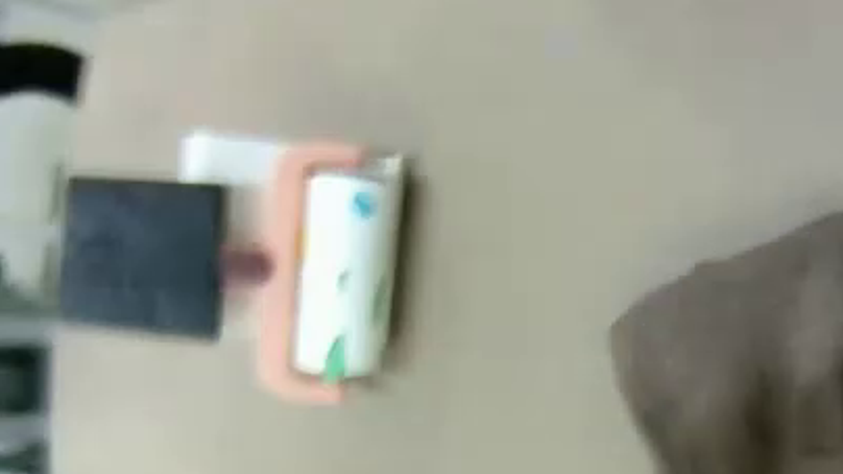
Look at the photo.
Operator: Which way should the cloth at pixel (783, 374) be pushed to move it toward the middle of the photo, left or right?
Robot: Left.
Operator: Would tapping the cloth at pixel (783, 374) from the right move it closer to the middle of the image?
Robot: Yes.
